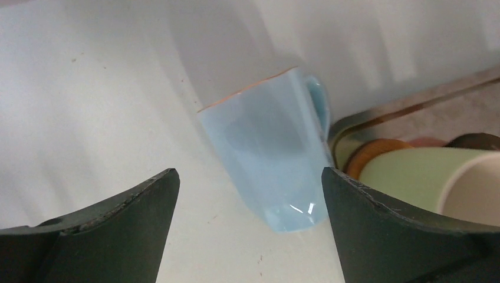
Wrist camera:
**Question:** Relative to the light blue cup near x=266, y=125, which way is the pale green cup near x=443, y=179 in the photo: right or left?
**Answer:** right

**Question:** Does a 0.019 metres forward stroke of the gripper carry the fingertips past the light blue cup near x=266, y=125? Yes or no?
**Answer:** no

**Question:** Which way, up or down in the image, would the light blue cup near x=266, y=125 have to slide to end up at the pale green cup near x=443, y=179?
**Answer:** down

